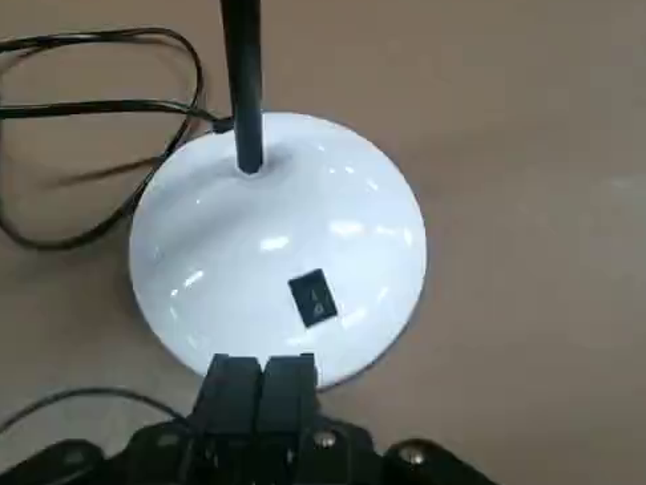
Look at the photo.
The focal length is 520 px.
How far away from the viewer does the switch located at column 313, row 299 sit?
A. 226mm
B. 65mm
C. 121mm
A.
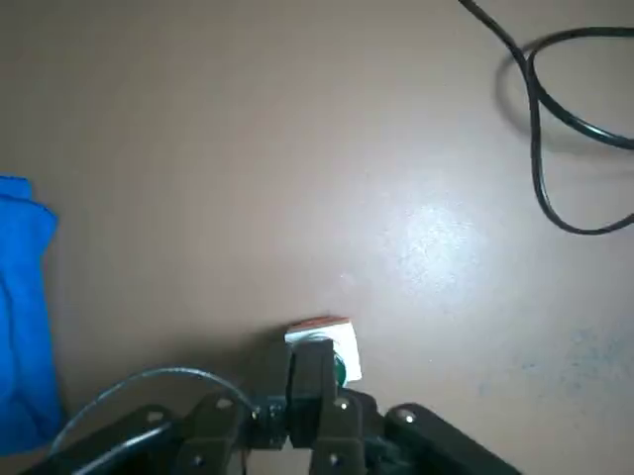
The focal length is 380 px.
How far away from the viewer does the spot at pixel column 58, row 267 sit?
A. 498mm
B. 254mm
B.
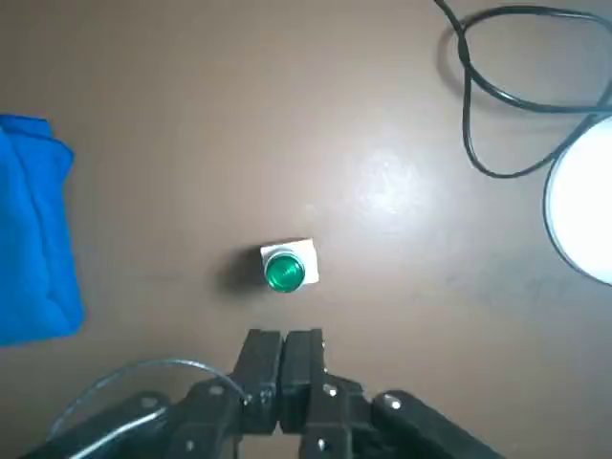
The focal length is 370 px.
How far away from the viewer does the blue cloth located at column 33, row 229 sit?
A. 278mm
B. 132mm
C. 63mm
A.
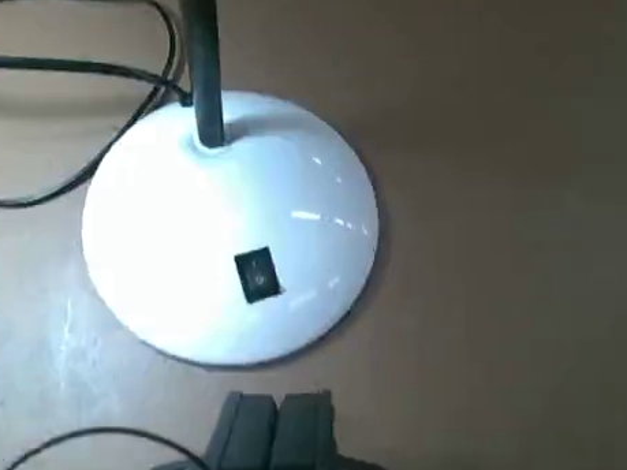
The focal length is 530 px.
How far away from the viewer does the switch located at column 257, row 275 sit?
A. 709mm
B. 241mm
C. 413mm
B.
